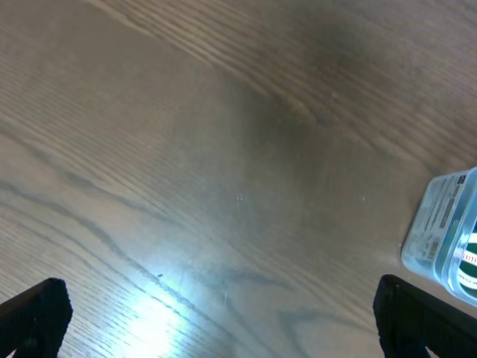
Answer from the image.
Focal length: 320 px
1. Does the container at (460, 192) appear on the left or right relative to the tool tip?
Right, no doubt.
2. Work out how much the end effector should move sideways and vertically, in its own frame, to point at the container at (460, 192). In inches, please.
Shift 9.0 inches to the right and 2.7 inches down.
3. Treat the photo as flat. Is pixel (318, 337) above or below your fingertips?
Pixel (318, 337) appears below the fingertips in the photo.
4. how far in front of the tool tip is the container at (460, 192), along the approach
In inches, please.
7.5 inches or so.
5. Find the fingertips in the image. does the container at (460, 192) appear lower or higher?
The container at (460, 192) is higher in the image.
